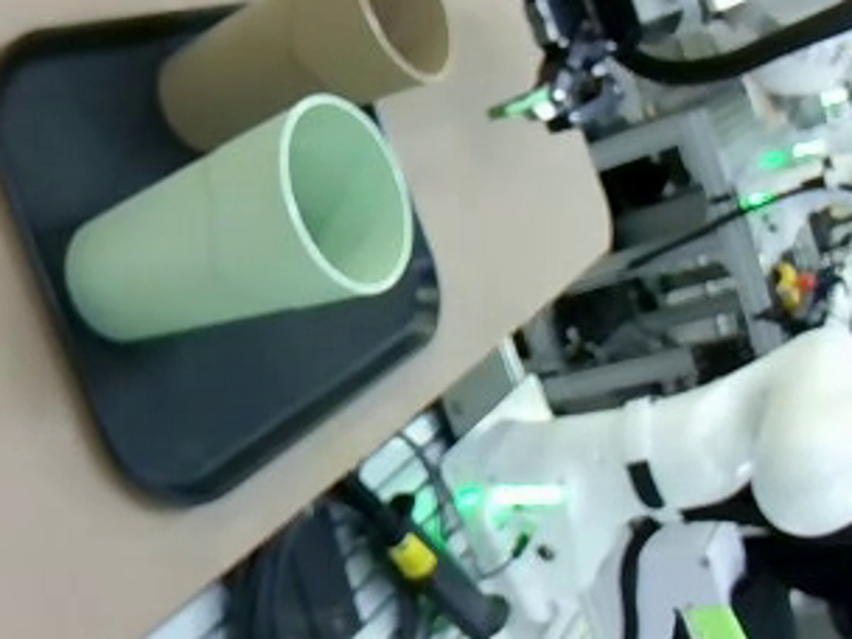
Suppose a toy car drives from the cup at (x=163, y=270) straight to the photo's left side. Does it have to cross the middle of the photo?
no
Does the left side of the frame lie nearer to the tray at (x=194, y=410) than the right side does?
yes
